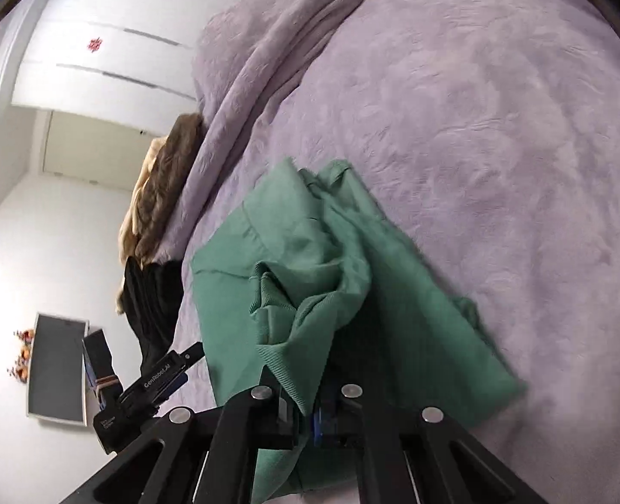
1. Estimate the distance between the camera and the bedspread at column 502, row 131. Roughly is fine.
13 centimetres
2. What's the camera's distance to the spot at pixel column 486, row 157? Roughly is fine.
14 centimetres
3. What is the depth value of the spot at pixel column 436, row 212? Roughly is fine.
16 centimetres
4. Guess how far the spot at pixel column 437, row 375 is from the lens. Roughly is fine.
12 centimetres
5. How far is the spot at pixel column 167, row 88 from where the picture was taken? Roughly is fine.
148 centimetres
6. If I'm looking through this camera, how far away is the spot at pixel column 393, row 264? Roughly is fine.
16 centimetres
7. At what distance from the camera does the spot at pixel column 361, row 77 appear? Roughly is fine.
25 centimetres
